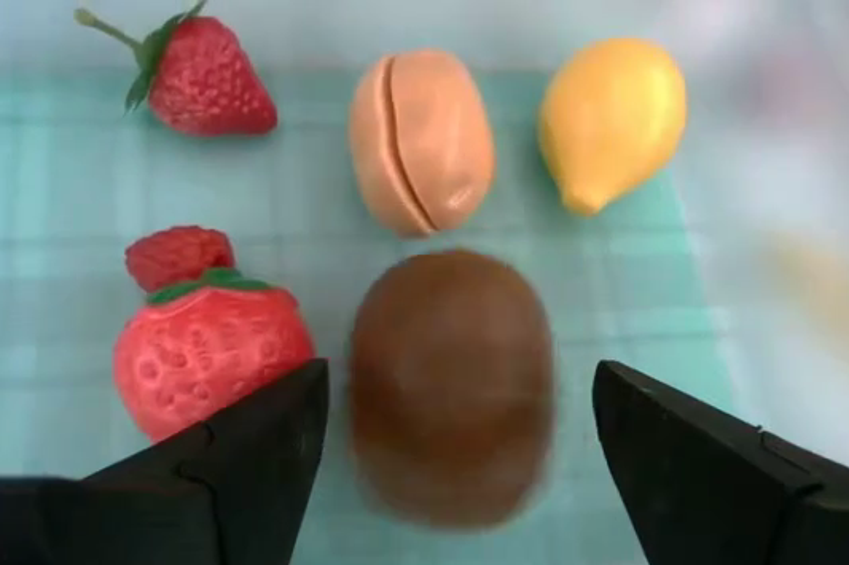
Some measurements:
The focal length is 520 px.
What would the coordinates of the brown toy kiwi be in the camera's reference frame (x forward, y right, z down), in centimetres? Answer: 10.9, 0.9, 1.1
